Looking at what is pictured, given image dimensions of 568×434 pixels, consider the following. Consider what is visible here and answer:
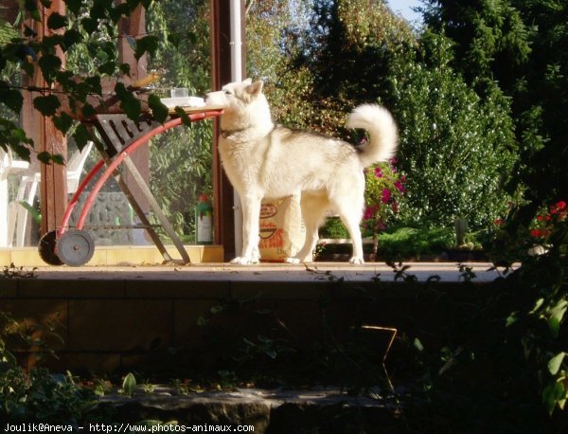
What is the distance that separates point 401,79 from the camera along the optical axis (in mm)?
13906

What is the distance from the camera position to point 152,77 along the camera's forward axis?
243 inches

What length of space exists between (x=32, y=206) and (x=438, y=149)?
6.08m

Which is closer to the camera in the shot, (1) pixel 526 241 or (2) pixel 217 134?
(1) pixel 526 241

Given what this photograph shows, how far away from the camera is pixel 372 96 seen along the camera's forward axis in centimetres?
1752

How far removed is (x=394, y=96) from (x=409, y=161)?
3.06 ft

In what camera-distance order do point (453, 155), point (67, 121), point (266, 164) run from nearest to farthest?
1. point (67, 121)
2. point (266, 164)
3. point (453, 155)

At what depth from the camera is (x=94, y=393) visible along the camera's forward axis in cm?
310

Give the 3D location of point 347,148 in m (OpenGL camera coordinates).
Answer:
(0.43, 0.46, -7.21)

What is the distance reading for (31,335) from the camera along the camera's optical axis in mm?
3568

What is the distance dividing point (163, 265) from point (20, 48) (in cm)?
410

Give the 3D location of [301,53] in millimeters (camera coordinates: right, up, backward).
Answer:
(292, 2721, -17812)

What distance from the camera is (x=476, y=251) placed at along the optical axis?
26.7ft

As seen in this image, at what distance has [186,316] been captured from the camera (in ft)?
11.5

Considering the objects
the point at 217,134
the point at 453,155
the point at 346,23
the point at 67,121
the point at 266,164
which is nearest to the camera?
the point at 67,121

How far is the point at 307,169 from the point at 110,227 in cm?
134

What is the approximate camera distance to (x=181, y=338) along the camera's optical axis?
352 cm

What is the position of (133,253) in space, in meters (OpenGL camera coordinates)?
(-1.10, -0.27, -7.86)

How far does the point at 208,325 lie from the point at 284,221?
438 centimetres

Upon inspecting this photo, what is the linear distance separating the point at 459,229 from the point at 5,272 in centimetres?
564

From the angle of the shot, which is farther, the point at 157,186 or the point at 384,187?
the point at 384,187

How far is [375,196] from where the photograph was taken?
9508 millimetres

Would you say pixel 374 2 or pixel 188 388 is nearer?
pixel 188 388
